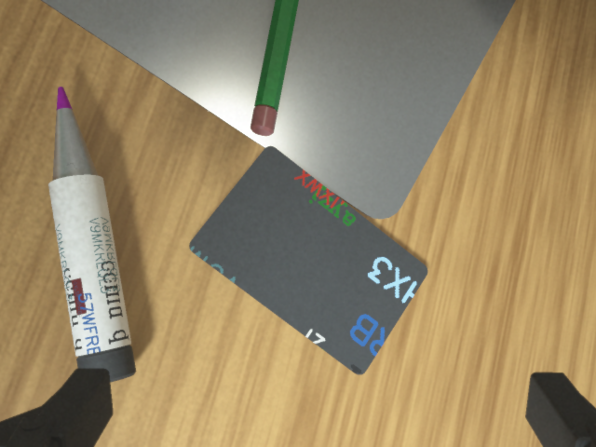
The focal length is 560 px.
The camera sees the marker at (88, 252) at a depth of 19cm.
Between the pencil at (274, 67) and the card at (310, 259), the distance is 8cm.
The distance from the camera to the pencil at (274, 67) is 23cm.
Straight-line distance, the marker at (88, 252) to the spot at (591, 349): 22cm.
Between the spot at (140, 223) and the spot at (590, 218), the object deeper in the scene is the spot at (590, 218).
